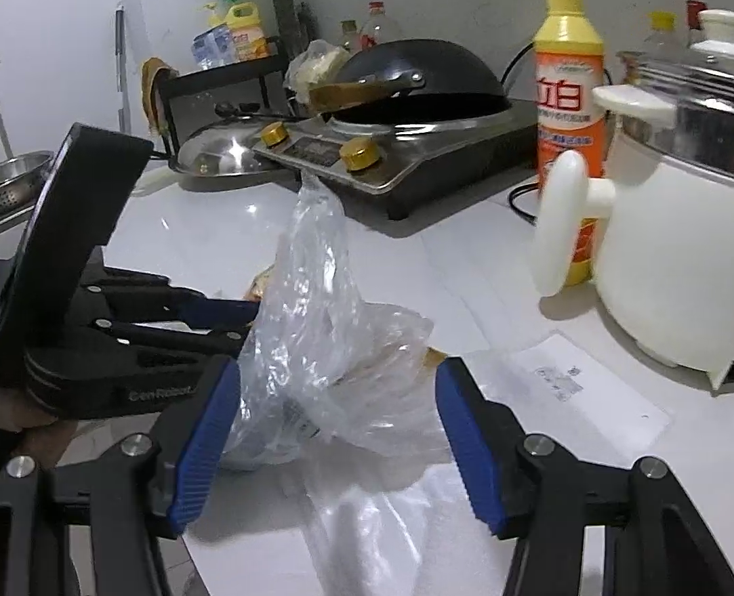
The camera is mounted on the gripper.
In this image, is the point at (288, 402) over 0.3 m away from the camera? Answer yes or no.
No.
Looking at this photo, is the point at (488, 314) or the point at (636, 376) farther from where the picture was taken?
point at (488, 314)
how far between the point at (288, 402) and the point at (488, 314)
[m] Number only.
0.192
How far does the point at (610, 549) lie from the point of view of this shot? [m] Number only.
0.065
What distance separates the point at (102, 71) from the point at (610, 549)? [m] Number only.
1.725
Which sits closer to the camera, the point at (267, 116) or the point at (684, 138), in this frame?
point at (684, 138)
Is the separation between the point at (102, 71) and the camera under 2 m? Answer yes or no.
Yes.
